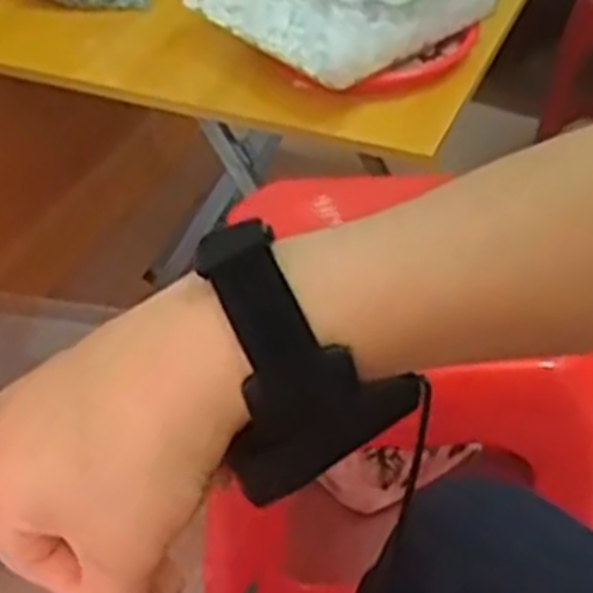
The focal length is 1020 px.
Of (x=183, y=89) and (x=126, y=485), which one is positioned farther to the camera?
(x=183, y=89)

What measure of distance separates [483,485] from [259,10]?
0.616m

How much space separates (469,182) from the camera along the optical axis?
32.0cm

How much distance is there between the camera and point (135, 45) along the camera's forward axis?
4.037 feet

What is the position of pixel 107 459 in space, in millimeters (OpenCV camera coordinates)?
(-58, 50, 315)

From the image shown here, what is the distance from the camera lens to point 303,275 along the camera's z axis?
311 millimetres

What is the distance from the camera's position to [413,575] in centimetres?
60.9

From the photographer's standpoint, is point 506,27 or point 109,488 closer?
point 109,488

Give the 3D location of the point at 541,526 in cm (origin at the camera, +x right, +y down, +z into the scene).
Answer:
(15.3, 14.3, 63.4)

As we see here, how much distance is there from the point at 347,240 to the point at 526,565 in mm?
367

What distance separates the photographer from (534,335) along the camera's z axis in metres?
0.321

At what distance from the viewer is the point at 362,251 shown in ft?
1.024

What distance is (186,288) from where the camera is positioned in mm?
315

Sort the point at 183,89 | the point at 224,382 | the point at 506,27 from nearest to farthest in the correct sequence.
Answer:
the point at 224,382 → the point at 183,89 → the point at 506,27

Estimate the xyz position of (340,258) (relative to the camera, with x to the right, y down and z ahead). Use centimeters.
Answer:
(1.3, -1.2, 31.2)

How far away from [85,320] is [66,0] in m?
0.429

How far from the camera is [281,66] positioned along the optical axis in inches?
41.89

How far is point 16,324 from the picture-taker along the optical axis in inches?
54.38

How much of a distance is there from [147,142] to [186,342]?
1.478 metres

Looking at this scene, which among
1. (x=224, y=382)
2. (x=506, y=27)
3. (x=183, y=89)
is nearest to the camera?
(x=224, y=382)

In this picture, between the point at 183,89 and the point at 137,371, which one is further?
the point at 183,89

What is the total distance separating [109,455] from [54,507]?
0.026 m

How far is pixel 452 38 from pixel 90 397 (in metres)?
0.878
